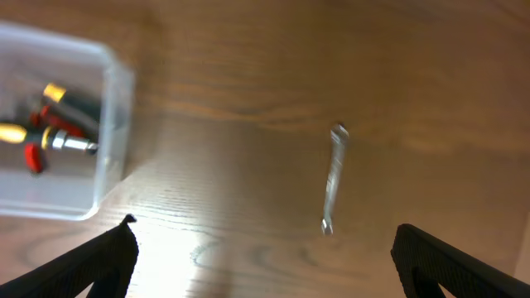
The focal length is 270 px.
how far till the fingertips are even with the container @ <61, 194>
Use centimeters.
24.0 centimeters
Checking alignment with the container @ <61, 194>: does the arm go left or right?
Left
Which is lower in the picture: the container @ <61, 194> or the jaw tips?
The jaw tips
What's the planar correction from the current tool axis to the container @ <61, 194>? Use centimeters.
Left by 28.5 centimeters, down by 14.5 centimeters
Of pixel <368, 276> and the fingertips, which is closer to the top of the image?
The fingertips
